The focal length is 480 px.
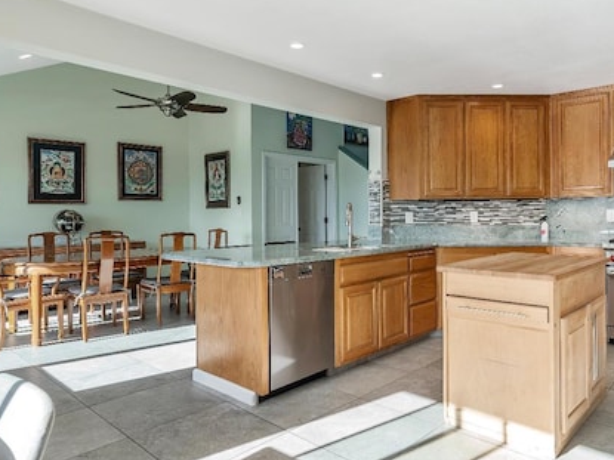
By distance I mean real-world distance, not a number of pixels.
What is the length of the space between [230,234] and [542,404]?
5.73 metres

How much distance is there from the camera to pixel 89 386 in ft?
11.2

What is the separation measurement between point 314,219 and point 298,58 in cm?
478

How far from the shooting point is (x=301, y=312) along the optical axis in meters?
3.15

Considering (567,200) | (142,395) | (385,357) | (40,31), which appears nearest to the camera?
(40,31)

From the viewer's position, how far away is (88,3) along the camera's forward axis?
9.11ft

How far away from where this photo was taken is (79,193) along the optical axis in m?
6.66

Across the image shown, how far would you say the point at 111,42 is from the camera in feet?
9.76

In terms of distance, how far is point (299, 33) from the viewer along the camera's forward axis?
309 cm

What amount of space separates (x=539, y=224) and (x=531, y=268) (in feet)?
8.80

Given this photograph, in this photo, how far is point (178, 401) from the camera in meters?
3.07

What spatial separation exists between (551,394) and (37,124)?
644cm

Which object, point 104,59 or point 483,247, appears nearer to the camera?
point 104,59

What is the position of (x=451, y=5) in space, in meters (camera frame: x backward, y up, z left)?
(-2.57, 1.27, -0.82)

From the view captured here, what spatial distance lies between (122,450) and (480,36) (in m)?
3.15

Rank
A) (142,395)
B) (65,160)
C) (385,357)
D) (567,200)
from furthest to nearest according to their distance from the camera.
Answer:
(65,160), (567,200), (385,357), (142,395)

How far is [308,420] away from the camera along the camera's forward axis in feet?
8.86

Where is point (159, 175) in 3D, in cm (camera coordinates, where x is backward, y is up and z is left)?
(-750, 84, 221)

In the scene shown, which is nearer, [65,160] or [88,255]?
[88,255]

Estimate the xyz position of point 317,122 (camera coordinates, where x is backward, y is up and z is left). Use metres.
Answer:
(-7.96, 1.82, -0.20)

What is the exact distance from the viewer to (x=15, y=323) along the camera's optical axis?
4.93 m

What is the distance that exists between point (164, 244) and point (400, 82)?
4767mm

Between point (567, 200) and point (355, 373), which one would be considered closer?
point (355, 373)
